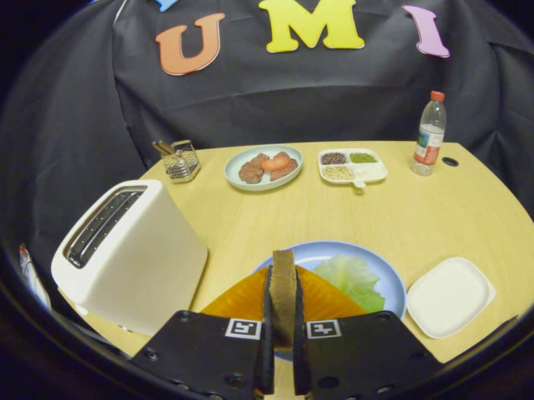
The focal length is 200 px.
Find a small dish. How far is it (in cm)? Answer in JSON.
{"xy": [242, 158], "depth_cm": 54.7}
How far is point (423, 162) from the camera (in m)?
0.410
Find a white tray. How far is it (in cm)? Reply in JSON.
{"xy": [375, 169], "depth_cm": 45.1}
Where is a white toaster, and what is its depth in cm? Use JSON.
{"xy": [132, 253], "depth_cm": 12.9}
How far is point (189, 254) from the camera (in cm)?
22.6
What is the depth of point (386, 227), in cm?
31.0
